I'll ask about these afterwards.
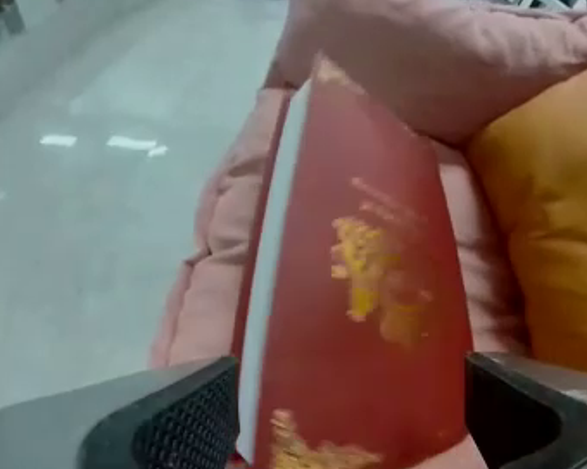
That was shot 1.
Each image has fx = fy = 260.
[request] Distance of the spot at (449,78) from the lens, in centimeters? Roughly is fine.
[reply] Roughly 22 cm
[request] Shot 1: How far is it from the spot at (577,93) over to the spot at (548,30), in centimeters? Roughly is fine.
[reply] Roughly 11 cm
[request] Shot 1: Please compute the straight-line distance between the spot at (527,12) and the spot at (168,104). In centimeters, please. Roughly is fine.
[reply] Roughly 121 cm
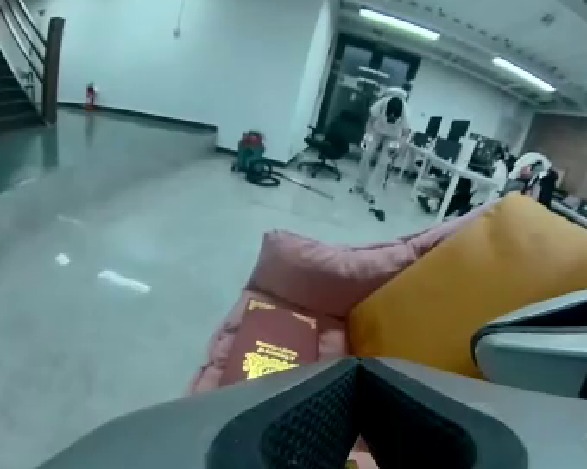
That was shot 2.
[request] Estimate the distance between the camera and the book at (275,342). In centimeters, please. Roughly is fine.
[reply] Roughly 49 cm
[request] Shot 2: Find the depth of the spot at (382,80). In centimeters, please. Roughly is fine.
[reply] Roughly 409 cm
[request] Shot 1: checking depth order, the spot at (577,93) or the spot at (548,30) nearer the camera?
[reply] The spot at (577,93)
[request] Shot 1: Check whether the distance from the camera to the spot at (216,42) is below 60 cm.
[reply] No
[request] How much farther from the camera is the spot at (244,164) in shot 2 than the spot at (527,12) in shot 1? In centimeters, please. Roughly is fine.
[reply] 270 cm
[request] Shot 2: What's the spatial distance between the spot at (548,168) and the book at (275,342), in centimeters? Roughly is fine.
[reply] Roughly 371 cm
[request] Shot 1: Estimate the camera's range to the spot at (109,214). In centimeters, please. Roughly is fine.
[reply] Roughly 76 cm
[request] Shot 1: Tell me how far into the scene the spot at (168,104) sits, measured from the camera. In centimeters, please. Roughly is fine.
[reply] Roughly 103 cm
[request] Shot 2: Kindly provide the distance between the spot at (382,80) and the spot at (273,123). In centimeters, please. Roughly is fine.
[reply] Roughly 245 cm
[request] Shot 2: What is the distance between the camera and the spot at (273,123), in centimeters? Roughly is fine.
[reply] Roughly 319 cm
